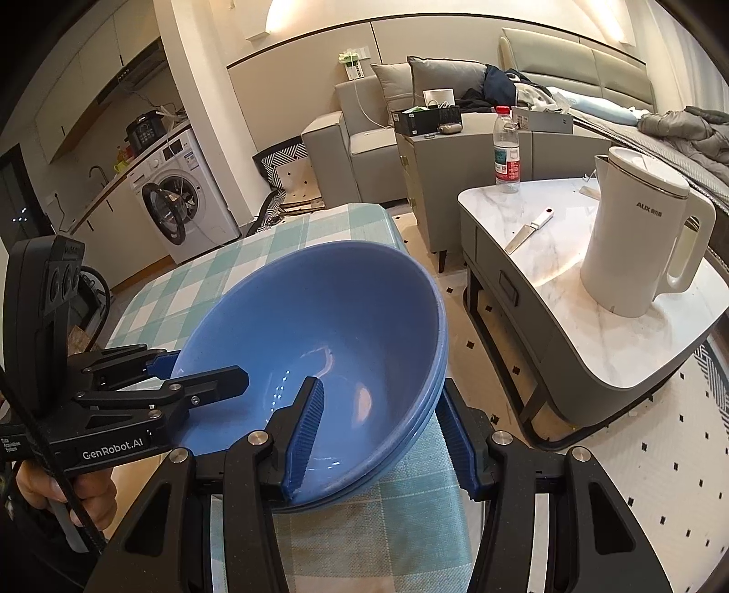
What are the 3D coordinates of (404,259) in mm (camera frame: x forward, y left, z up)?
(155, -15, 31)

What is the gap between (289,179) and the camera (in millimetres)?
1885

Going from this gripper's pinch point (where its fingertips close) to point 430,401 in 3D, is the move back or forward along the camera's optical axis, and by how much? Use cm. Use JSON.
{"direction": "back", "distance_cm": 3.6}

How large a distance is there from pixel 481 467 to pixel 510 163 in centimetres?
68.6

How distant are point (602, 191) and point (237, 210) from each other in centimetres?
180.0

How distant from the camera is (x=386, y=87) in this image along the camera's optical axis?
49.06 inches

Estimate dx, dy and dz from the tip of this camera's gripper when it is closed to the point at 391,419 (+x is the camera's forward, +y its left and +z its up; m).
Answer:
(0.017, -0.006, -0.021)

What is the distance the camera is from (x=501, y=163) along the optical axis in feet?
1.81

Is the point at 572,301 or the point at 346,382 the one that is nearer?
the point at 346,382

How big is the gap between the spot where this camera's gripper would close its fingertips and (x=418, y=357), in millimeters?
29

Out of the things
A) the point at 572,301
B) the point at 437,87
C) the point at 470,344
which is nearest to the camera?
the point at 572,301

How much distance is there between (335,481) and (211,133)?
1.76 m

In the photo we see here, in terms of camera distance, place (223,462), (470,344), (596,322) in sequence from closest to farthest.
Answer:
(223,462) < (596,322) < (470,344)

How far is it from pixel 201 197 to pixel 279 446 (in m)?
1.82

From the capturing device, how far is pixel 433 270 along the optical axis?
39.27 inches

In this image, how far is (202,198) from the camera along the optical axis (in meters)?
1.36

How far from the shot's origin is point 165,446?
0.09 m

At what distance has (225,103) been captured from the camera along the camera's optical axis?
1197 mm

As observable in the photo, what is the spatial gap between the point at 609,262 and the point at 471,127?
0.61 m

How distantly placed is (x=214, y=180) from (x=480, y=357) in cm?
169.7

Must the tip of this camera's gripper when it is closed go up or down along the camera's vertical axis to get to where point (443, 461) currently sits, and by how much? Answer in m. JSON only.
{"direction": "down", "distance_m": 0.072}

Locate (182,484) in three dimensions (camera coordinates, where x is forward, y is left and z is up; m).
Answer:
(0.050, 0.052, -0.045)

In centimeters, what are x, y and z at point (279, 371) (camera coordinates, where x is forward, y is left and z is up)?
(19.6, 7.4, -4.2)

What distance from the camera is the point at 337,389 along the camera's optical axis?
187 millimetres

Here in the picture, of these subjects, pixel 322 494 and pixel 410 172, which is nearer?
pixel 322 494

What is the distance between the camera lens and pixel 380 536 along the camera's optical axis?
151 mm

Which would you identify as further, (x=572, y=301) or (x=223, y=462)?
(x=572, y=301)
